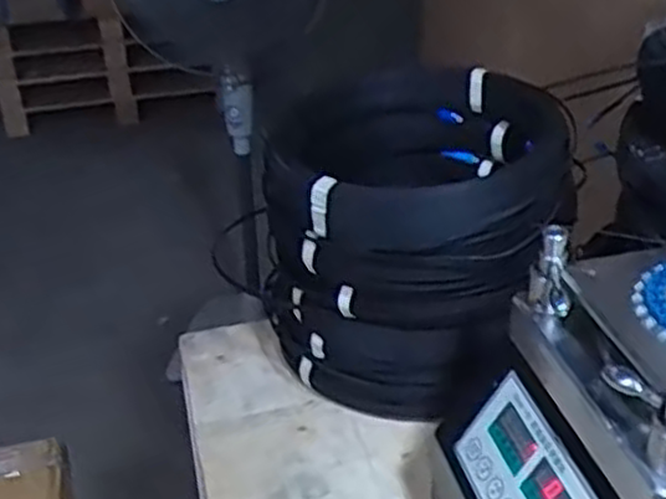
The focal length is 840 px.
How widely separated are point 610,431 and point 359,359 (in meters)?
0.358

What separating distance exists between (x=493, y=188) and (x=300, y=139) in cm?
30.0

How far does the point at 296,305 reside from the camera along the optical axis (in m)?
0.869

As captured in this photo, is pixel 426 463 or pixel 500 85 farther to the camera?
pixel 500 85

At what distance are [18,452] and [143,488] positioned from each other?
23.10 inches

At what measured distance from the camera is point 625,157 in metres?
0.913

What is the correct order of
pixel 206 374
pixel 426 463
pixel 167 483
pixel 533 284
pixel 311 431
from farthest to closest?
pixel 167 483, pixel 206 374, pixel 311 431, pixel 426 463, pixel 533 284

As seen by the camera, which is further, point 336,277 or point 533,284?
point 336,277

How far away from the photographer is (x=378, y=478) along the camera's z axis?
2.678 ft

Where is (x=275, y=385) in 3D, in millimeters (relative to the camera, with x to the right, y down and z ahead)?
(-65, 154, 956)

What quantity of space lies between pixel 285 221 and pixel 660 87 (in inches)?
16.34

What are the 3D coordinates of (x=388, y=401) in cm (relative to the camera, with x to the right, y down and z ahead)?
(5.8, 15.8, 87.7)

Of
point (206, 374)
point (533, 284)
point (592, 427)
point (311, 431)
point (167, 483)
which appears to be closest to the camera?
point (592, 427)

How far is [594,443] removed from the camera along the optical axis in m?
0.550

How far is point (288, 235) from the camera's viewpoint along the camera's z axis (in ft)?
2.927

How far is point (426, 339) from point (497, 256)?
4.68 inches

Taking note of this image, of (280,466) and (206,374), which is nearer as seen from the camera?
(280,466)

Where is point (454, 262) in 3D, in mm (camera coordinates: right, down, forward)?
(110, 12, 765)

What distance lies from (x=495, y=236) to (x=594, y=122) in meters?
0.600

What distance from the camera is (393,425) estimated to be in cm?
88.3

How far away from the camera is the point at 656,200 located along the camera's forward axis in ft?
3.032

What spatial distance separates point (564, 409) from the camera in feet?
1.927

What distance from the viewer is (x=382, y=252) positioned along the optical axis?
2.535 feet
